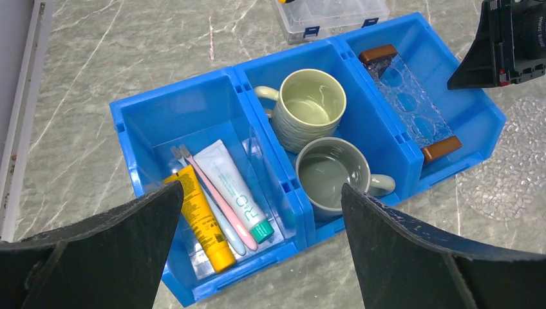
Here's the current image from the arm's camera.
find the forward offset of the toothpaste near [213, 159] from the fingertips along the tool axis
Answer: Along the tool axis, the toothpaste near [213, 159] sits beyond the tool tip by 16.4 centimetres.
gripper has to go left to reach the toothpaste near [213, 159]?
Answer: yes
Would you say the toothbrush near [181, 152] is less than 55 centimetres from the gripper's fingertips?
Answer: yes
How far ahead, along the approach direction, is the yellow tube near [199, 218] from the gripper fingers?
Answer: Counting only the direction the gripper points, the yellow tube near [199, 218] is ahead of the jaw tips by 8.2 centimetres.
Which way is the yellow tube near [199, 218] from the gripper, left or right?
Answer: In this image, the yellow tube near [199, 218] sits on the gripper's left.
